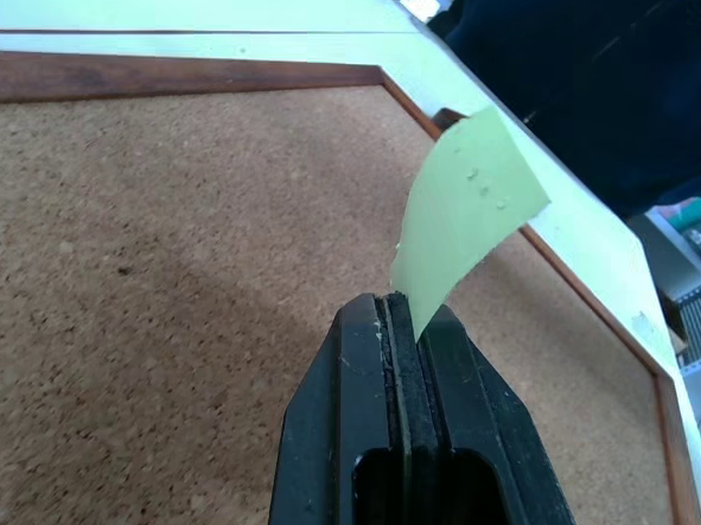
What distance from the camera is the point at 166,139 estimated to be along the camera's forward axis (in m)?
0.165

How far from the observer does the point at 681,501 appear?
225mm

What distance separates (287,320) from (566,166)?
0.603 m

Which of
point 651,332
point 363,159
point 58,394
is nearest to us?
point 58,394

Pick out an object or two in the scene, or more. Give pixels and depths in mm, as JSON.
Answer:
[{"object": "pinched slip", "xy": [465, 200], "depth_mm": 80}]

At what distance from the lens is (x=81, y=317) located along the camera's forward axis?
0.350 ft

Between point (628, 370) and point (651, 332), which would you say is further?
point (651, 332)

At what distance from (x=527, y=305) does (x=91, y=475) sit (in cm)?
23.4

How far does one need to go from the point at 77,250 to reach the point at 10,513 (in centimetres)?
6.2

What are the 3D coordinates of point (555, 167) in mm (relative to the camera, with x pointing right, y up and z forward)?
(269, 124, 614)

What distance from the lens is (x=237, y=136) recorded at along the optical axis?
193 millimetres

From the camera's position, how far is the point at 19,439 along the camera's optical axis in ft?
0.278

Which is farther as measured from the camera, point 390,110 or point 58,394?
point 390,110

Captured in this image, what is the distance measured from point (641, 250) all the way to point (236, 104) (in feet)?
1.982

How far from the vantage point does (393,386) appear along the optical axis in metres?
0.066

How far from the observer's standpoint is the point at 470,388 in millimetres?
65

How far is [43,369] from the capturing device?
0.095 meters

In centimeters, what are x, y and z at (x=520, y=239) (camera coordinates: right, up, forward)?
(12.2, 1.6, 33.6)
